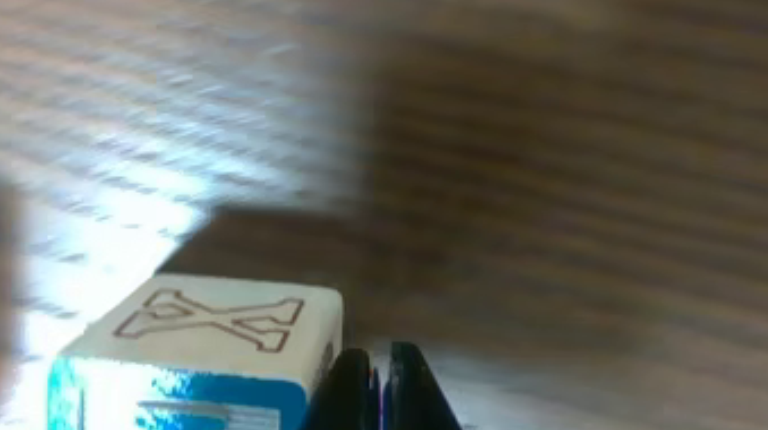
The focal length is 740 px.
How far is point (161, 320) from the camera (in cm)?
9.3
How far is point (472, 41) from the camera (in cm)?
10.2
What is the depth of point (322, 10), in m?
0.103
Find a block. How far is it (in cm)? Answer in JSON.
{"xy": [184, 379], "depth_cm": 8.1}
